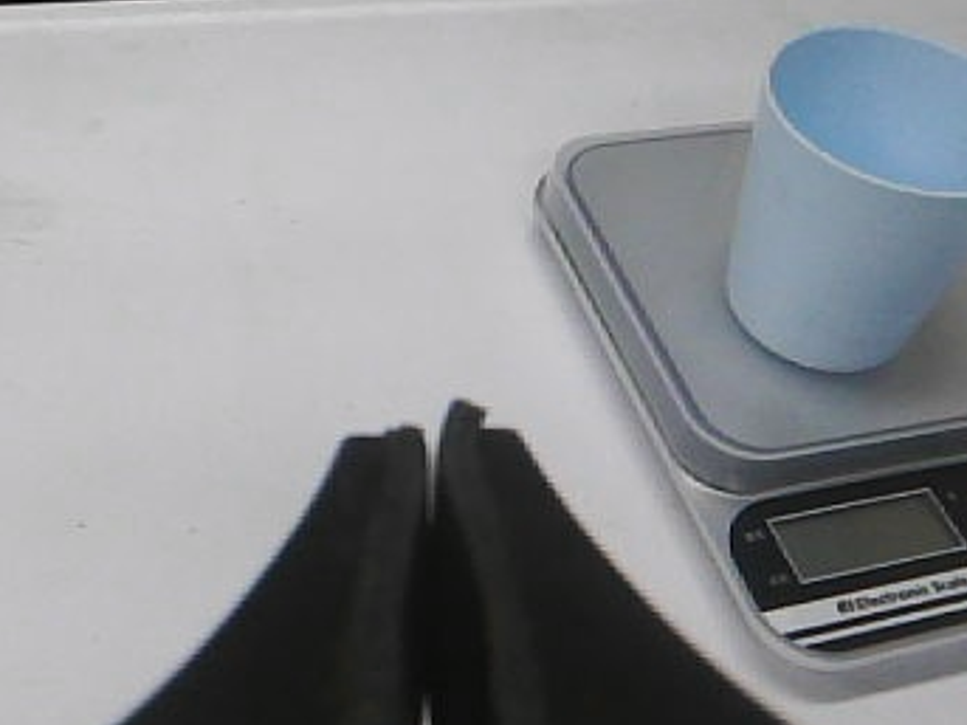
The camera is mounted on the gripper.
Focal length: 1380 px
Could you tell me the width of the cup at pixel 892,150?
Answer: approximately 6.7 centimetres
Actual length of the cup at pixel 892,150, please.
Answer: approximately 10.1 centimetres
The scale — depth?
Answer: approximately 40.4 centimetres
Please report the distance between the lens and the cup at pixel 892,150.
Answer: approximately 42.1 centimetres
